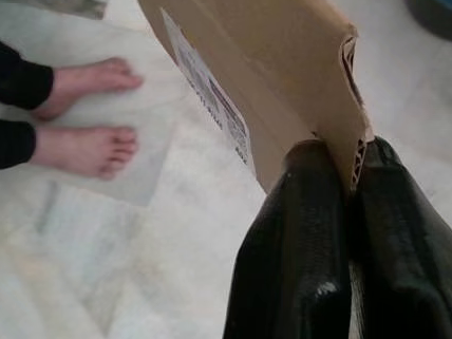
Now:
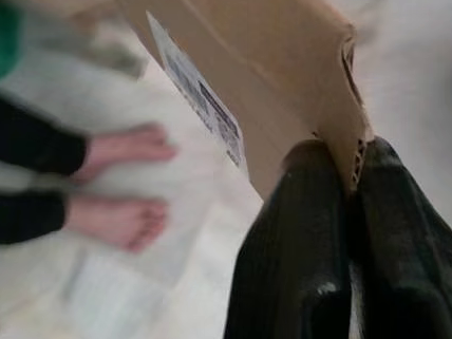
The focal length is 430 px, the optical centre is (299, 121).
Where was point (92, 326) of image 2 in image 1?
[68, 252]
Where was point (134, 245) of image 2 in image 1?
[105, 171]
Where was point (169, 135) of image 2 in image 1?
[133, 68]
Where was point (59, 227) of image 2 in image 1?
[29, 158]
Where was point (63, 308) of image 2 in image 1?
[39, 239]
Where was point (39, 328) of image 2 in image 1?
[16, 261]
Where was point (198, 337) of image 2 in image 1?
[171, 246]
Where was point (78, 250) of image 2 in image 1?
[50, 183]
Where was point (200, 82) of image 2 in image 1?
moved
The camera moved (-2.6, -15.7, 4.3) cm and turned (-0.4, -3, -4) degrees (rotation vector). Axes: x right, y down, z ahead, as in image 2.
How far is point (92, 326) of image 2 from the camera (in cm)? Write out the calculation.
In image 1: (68, 252)
Lens distortion: small
With the camera's turn undone = (68, 252) rotated by (0.4, 3, 4) degrees = (89, 230)
Shift in y = 230 - 326 = -96 px
Pixels from centre = 230 - 121 = 109 px
Depth = (focal length * move down - pixels from centre * move ahead) / shift = (430 * (-15.7) - 109 * 4.3) / (-96) = (-6751 - 468.7) / (-96) = -7219.7 / (-96) = 75.2 cm
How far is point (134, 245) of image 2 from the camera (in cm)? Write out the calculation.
In image 1: (105, 171)
Lens distortion: small
With the camera's turn undone = (105, 171) rotated by (0.4, 3, 4) degrees = (129, 154)
Shift in y = 154 - 245 = -91 px
Pixels from centre = 154 - 121 = 33 px
Depth = (focal length * move down - pixels from centre * move ahead) / shift = (430 * (-15.7) - 33 * 4.3) / (-91) = (-6751 - 141.9) / (-91) = -6892.9 / (-91) = 75.7 cm
